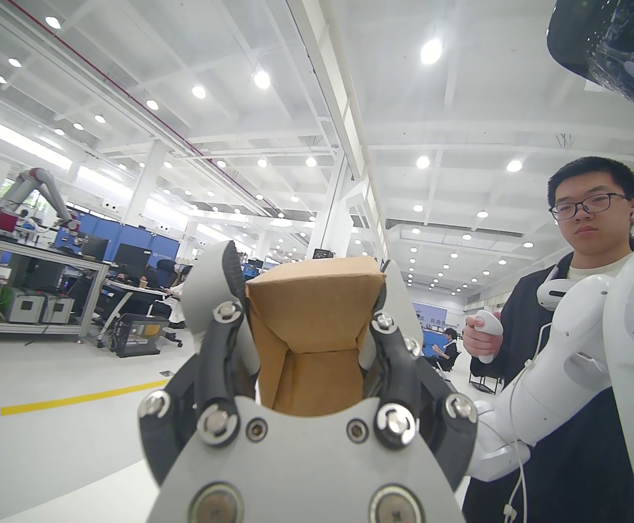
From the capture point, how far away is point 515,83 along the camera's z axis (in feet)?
8.959

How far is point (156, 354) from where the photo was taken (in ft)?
8.913

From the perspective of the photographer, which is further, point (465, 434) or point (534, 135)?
point (534, 135)

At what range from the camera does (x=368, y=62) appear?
3.103 meters

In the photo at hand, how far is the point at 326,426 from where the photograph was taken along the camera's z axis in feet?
0.198

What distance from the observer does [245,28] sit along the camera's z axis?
9.566 feet

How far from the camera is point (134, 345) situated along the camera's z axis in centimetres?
252.0

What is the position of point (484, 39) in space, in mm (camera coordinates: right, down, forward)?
(1994, -2569, 2422)

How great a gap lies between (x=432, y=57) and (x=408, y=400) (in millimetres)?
4100

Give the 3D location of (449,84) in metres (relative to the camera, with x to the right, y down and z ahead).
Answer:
(1.882, -2.434, 3.029)

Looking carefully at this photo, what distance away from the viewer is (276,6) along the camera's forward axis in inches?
98.46

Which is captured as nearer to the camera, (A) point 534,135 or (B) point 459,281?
(A) point 534,135

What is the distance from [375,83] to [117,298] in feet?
14.677

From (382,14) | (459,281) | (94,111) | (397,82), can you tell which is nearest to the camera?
(382,14)

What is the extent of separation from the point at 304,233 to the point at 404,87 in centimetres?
395.0

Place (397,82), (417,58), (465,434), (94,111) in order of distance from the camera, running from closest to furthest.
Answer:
(465,434) < (417,58) < (397,82) < (94,111)

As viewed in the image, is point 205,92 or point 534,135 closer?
point 534,135

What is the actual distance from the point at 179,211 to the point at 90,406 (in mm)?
6006

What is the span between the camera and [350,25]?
8.951ft

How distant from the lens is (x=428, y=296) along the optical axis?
7038mm

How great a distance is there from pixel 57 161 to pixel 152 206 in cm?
235.3

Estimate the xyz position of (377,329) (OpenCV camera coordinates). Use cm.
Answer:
(2.5, 2.4, 8.7)

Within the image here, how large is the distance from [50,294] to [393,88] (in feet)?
16.167
